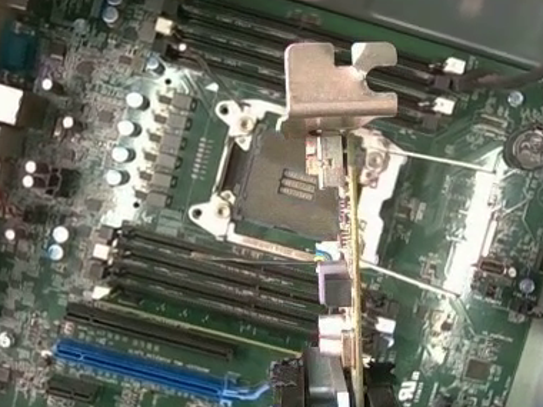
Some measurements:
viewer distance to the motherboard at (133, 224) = 29.9 cm
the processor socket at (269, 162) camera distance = 29.4 cm
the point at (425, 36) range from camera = 28.6 cm
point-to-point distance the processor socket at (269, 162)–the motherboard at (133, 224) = 7.8 cm
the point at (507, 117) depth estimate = 29.2 cm
